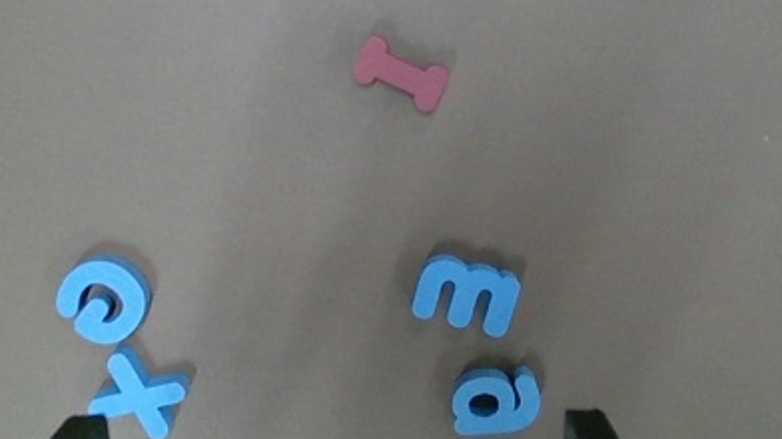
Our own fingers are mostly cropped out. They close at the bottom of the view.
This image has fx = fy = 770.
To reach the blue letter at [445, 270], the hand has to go right.
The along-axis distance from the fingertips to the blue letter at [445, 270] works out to 11.7 centimetres.
